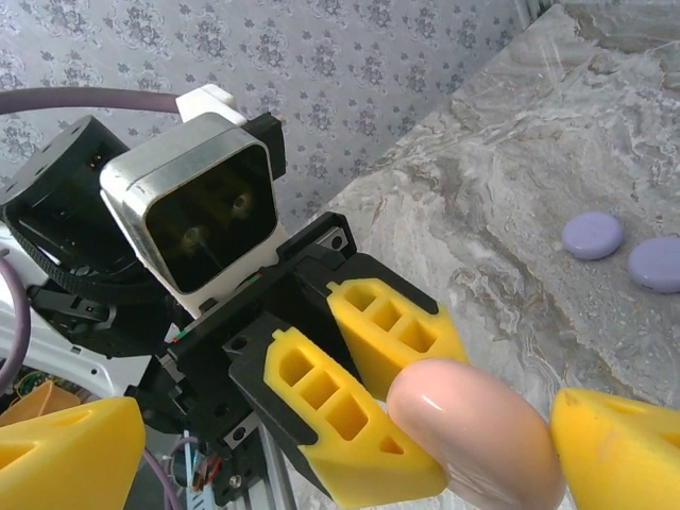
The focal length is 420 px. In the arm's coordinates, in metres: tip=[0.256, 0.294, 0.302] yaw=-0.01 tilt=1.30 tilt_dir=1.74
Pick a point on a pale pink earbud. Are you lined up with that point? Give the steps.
Pale pink earbud: at (487, 436)
Going straight down, the gripper lands at: (404, 453)
Gap right in the image ≈ 0.025 m
Gap up in the image ≈ -0.004 m
Image right, in the arm's axes = (cos(yaw), sin(yaw)) = (cos(-0.01), sin(-0.01)) = (1.000, -0.010)
Image up, in the arm's axes = (-sin(yaw), cos(yaw)) = (0.010, 1.000)
Move = gap right · image right + gap up · image up = 0.025 · (1.000, -0.010) + (-0.004) · (0.010, 1.000) = (0.025, -0.004) m
New position = tip + move = (0.256, 0.294) + (0.025, -0.004) = (0.281, 0.290) m
Distance to move = √(0.025² + (-0.004)²) = 0.025 m
Lined up (within 0.02 m)? 0.025 ≥ 0.02, so no
